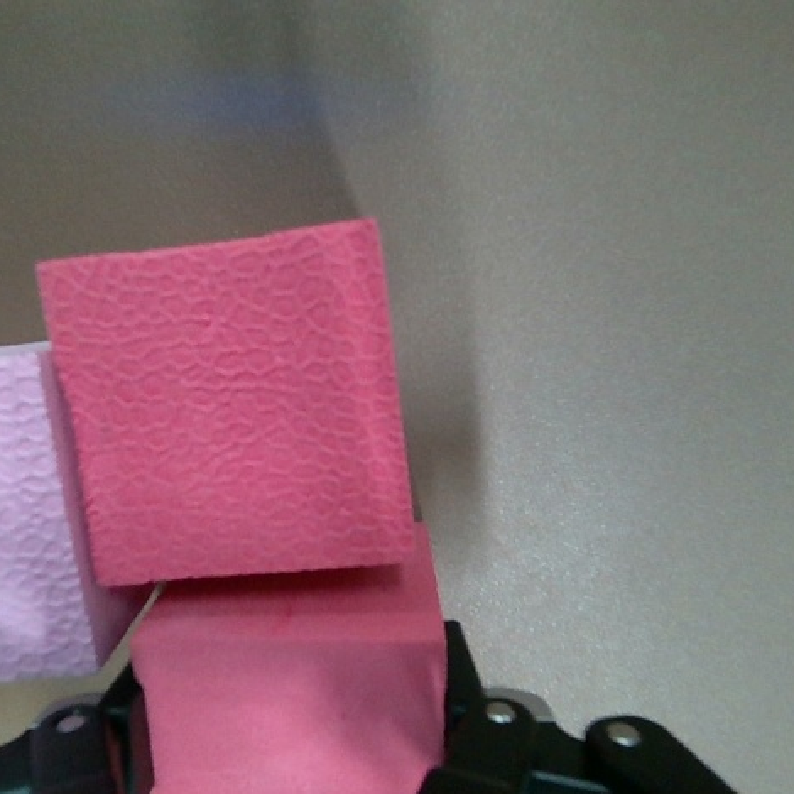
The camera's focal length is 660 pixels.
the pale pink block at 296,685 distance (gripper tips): 0.043 metres
